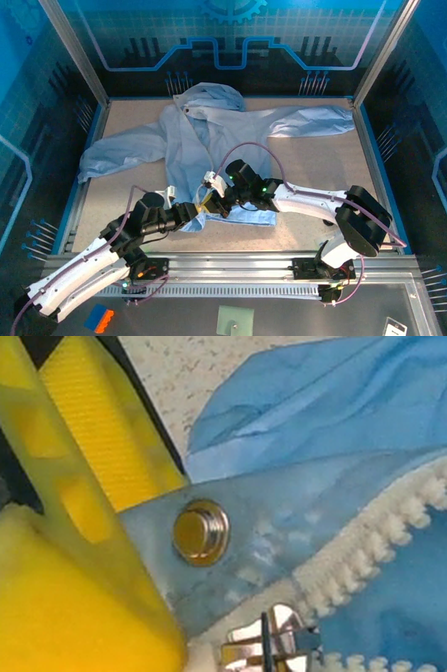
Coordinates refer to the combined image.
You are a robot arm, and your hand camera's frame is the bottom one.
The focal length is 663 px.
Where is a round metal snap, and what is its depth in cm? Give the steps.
Location: (199, 532)
Opposite edges: (201, 500), (201, 566)
Span in pixels = 566 − 500 = 66 px
Actual span ≈ 1.1 cm
Depth = focal length × actual span ÷ span in pixels = 663 × 1.1 ÷ 66 = 11.1 cm
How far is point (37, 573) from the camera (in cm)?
7.3
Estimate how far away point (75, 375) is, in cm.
12.3
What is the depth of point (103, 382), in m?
0.124
